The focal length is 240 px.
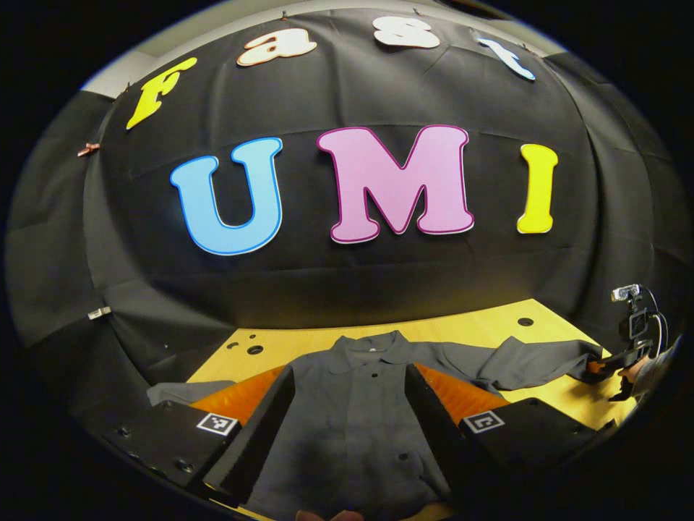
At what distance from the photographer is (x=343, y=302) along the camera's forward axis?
658mm

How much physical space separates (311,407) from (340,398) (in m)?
0.066

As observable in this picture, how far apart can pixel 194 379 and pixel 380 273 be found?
24.77 inches

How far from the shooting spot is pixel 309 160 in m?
0.493

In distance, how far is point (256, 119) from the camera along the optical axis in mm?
452

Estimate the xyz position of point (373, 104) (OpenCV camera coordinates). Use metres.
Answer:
(0.063, -0.426, 0.435)

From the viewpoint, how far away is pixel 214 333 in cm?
73.5

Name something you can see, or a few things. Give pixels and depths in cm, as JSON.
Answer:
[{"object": "table", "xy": [464, 329], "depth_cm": 59.5}]

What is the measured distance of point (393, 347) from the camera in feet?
1.885

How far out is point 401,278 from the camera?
61.1cm

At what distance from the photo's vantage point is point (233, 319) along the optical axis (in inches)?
28.49

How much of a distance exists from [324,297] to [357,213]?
0.283m

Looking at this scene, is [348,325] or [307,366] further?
[348,325]

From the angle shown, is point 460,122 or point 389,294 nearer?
point 460,122

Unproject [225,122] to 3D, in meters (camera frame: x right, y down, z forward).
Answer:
(-0.321, -0.420, 0.450)

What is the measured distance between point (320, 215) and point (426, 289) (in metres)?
0.369

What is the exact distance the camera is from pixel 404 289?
62.6cm
